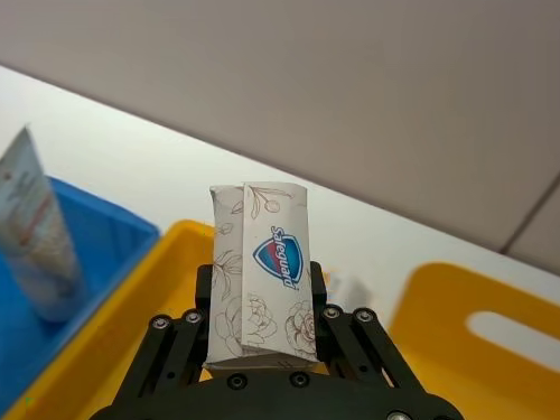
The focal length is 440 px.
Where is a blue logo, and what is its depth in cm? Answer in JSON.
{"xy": [279, 255], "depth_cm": 15.4}
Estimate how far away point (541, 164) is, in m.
0.398
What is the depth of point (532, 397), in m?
0.338
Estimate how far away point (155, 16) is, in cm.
49.6
